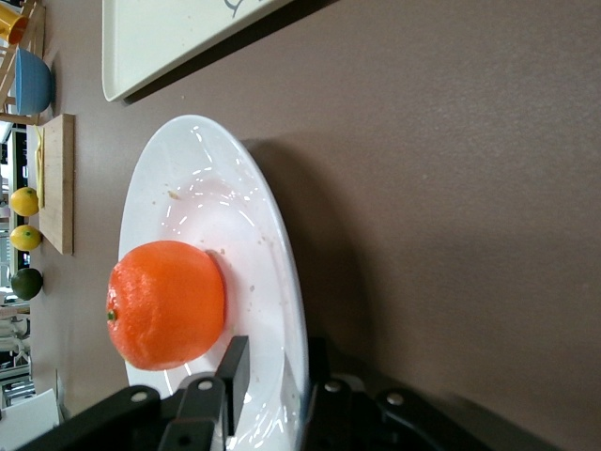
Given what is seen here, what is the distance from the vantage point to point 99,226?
1.595ft

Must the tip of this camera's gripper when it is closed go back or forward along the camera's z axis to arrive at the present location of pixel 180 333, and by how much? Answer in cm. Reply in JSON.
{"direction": "forward", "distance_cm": 2.7}

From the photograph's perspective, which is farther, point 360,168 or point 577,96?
point 360,168

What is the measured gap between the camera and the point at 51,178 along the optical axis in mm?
695

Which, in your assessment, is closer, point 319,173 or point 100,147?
point 319,173

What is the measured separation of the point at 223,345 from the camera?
22.2cm

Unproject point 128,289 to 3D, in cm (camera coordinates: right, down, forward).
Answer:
(-9.3, 3.4, 19.3)

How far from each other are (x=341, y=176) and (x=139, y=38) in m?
0.295

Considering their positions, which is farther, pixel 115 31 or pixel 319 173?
pixel 115 31

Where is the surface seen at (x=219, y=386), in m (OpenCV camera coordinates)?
(-0.027, 0.052, 0.118)

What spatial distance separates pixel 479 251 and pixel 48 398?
93.2cm

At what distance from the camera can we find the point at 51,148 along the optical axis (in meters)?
0.698

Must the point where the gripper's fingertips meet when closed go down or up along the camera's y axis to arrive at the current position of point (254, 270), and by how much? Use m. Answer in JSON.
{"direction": "up", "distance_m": 0.037}

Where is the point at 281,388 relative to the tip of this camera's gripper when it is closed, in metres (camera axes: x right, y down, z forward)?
(0.000, 0.018, 0.011)

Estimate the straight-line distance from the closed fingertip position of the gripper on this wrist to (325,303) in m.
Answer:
0.033

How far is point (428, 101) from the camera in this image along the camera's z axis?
127 mm

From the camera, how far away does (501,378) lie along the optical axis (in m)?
0.110

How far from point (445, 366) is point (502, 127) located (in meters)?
0.080

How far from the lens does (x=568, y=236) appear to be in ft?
0.318

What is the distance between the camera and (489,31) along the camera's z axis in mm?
111

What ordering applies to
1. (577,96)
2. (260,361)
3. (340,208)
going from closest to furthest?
(577,96) → (340,208) → (260,361)

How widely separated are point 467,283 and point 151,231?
22.4cm

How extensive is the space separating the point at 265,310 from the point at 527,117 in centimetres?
14.2

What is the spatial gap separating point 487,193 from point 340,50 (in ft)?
0.295

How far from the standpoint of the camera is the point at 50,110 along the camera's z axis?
2.634ft

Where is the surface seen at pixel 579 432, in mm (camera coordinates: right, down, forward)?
(74, 55, 96)

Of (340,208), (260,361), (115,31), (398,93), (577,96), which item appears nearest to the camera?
(577,96)
